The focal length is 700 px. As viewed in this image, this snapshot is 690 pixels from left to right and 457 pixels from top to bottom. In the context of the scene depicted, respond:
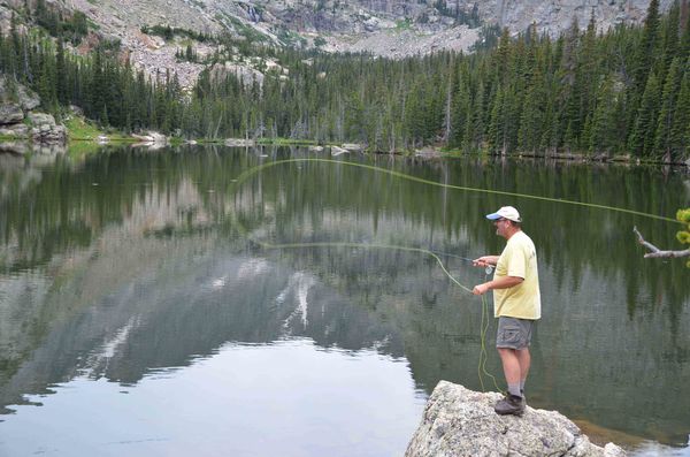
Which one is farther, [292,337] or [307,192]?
[307,192]

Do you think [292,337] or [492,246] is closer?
[292,337]

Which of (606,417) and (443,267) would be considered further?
(443,267)

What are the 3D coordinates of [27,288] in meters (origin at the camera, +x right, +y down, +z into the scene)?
(-8.57, 1.61, 18.73)

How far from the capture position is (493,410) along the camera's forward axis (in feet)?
26.2

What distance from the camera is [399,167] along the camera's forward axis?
247 ft

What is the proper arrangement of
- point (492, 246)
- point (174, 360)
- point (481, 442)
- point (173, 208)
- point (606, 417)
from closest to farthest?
point (481, 442)
point (606, 417)
point (174, 360)
point (492, 246)
point (173, 208)

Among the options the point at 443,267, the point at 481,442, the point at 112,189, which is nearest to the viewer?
the point at 481,442

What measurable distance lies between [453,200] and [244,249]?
18.6 metres

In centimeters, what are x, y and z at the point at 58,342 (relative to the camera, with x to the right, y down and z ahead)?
(-606, 241, 1469)

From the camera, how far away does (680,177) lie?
5841cm

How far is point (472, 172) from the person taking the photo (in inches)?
2628

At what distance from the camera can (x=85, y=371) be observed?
1330 cm

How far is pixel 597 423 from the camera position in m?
11.2

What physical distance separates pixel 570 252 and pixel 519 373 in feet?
59.8

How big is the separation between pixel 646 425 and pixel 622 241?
17.9 metres

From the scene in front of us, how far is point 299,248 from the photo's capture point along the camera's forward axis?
25859 millimetres

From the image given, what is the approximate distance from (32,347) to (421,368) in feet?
26.1

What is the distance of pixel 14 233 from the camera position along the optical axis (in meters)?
26.6

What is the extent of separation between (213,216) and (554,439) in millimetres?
26796

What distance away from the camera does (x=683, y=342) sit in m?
15.2

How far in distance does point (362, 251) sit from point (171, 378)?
13.2 meters

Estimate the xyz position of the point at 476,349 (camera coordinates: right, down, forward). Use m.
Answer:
(2.81, 2.58, 14.83)
